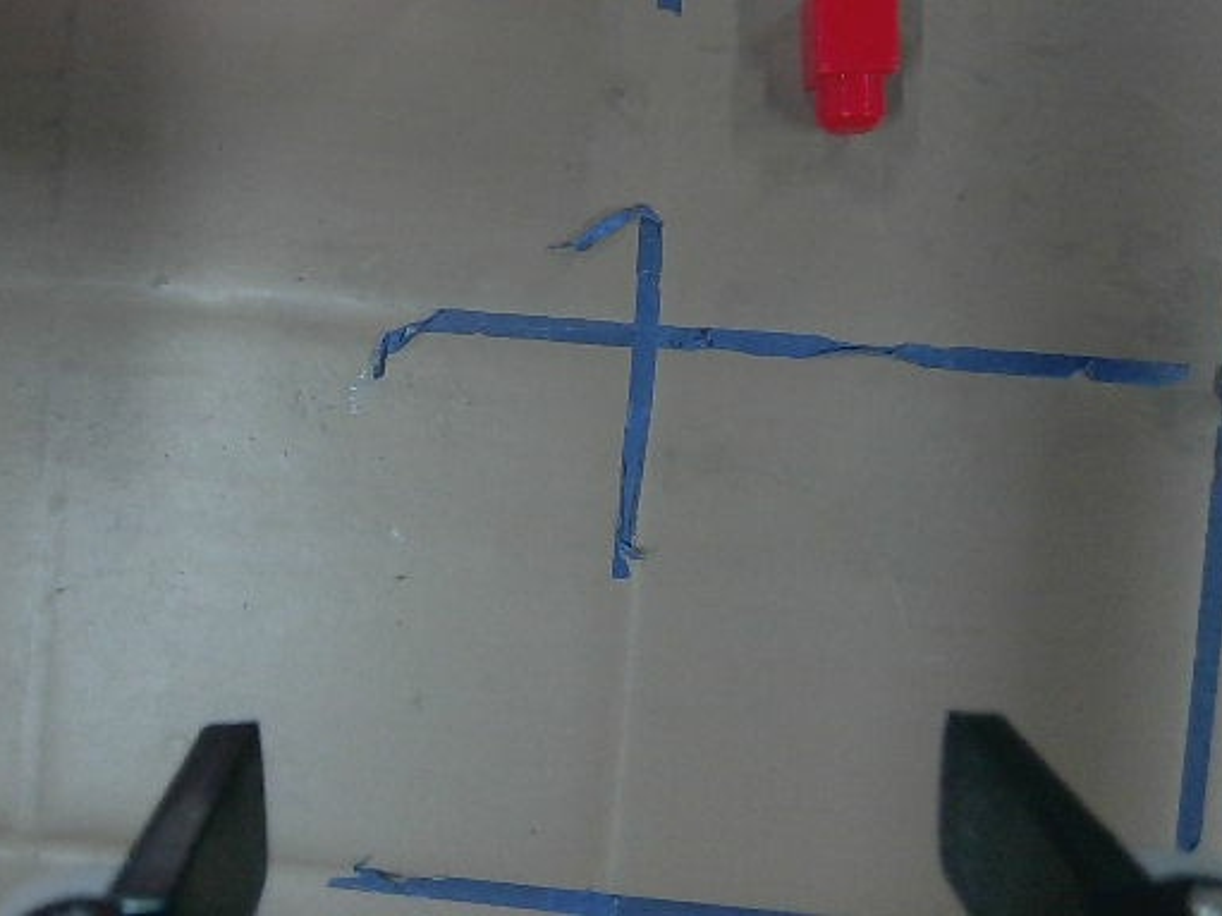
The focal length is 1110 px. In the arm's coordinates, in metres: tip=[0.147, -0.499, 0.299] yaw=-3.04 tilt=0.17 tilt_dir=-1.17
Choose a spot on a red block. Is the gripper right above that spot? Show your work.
Red block: at (852, 44)
Going straight down, the gripper lands at: (585, 517)
Offset right in the image ≈ 0.107 m
Offset up in the image ≈ 0.183 m
Image right, in the arm's axes = (cos(yaw), sin(yaw)) = (cos(-3.04), sin(-3.04)) = (-0.995, -0.101)
Image up, in the arm's axes = (-sin(yaw), cos(yaw)) = (0.101, -0.995)
Move = offset right × image right + offset up × image up = 0.107 × (-0.995, -0.101) + 0.183 × (0.101, -0.995) = (-0.088, -0.193) m
Target = tip + move = (0.147, -0.499) + (-0.088, -0.193) = (0.059, -0.692) m
Length of the move = √((-0.088)² + (-0.193)²) = 0.212 m
Lined up (within 0.02 m)? 0.212 ≥ 0.02, so no
